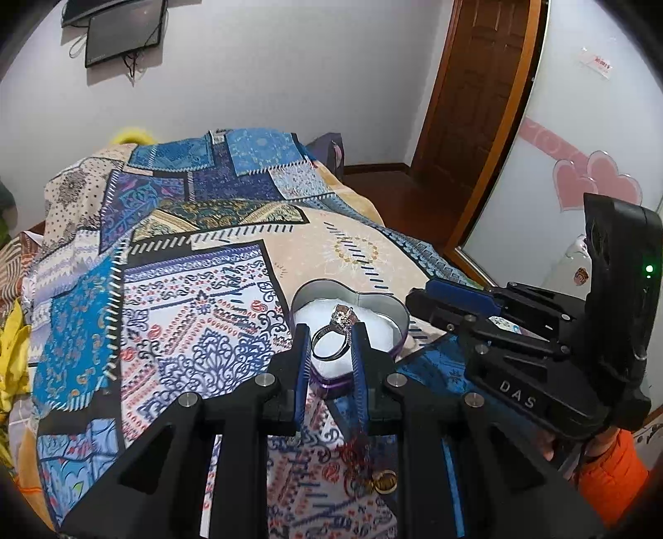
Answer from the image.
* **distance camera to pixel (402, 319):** 20.8 cm.
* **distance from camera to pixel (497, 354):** 9.0 cm.
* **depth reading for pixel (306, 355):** 9.8 cm.
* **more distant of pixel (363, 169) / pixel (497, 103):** Pixel (363, 169).
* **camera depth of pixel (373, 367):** 8.7 cm.
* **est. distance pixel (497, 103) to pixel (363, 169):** 118.8 cm.
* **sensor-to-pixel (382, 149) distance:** 189.0 cm.
